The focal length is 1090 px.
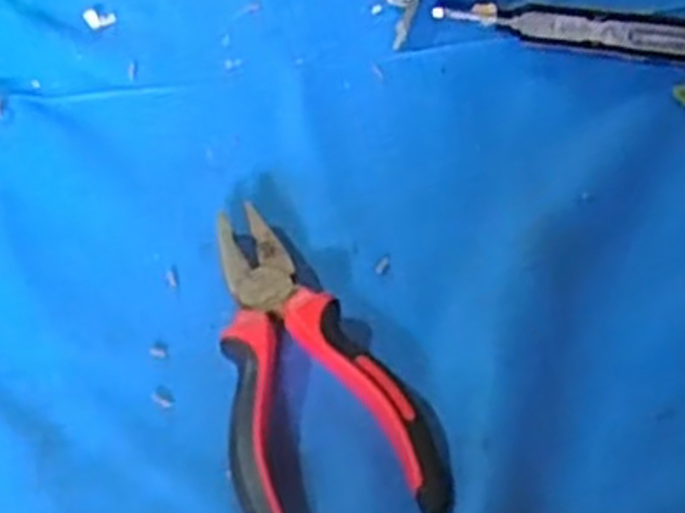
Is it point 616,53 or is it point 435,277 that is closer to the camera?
point 435,277

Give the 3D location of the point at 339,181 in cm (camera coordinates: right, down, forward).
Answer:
(-0.1, -3.4, 49.3)

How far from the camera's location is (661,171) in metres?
0.477

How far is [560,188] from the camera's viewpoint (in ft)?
1.538

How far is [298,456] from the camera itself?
1.369 ft

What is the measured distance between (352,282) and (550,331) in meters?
0.086

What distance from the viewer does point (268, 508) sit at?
391 mm

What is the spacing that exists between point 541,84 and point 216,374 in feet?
0.679

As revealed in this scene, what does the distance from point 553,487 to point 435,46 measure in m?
0.236

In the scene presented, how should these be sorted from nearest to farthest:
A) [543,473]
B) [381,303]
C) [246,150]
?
[543,473] < [381,303] < [246,150]

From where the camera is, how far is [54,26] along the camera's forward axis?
56.6cm

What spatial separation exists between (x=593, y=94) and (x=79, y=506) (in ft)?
0.947

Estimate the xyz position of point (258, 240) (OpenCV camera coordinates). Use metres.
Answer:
(-0.035, -0.007, 0.461)

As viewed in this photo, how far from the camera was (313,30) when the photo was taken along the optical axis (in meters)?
0.550

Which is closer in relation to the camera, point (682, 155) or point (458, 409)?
point (458, 409)

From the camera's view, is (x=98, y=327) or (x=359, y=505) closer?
(x=359, y=505)

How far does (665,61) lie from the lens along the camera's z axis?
515mm

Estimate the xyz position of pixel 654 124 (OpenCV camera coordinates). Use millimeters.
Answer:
(143, -60, 494)

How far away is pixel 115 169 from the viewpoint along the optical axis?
20.13 inches

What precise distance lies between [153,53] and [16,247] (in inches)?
4.94

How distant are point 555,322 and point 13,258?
0.235 m

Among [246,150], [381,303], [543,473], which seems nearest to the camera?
[543,473]

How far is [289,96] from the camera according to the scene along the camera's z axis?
0.526 m
